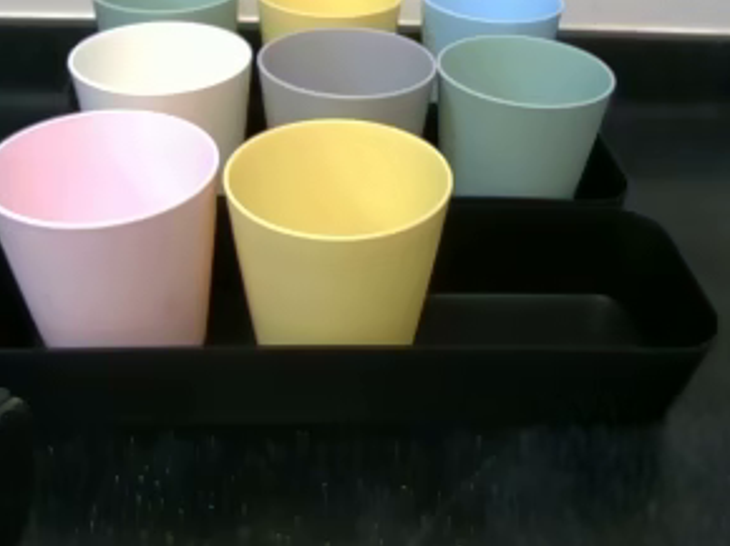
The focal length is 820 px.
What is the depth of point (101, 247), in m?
0.24
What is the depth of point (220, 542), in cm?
25.1
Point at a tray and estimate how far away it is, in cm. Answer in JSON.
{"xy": [592, 288], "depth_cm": 35.4}
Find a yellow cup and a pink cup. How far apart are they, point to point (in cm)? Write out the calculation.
Yellow cup: at (336, 182), depth ≈ 30.1 cm
Pink cup: at (96, 182), depth ≈ 29.8 cm
Offset across the image ≈ 8.7 cm
Depth offset = 30.1 - 29.8 = 0.3 cm
Total distance = √(offset across the image² + depth offset²) = √(8.7² + 0.3²) = 8.7 cm
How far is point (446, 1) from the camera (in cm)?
44.1
